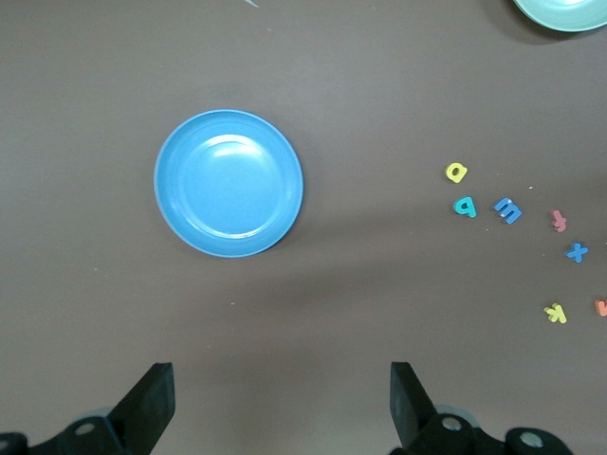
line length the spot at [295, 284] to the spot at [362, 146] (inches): 9
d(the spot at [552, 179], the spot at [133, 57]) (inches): 24
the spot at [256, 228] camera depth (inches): 21
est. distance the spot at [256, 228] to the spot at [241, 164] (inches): 4
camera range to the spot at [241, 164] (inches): 20
